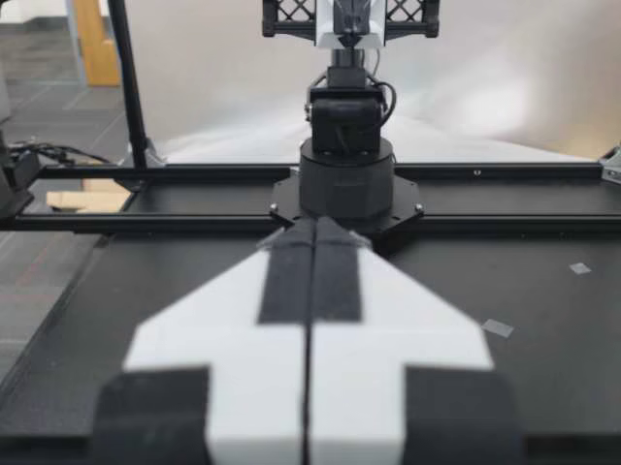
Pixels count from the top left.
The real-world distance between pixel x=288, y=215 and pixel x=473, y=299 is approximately 250 mm.
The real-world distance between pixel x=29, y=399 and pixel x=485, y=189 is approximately 712 mm.
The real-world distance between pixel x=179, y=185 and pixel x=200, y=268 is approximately 284 mm.
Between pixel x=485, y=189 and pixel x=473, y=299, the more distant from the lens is pixel x=485, y=189.
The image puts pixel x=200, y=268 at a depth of 768 mm.
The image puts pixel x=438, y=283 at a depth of 726 mm.
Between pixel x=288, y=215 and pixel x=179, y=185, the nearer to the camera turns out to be pixel x=288, y=215.
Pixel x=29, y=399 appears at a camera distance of 563 mm.
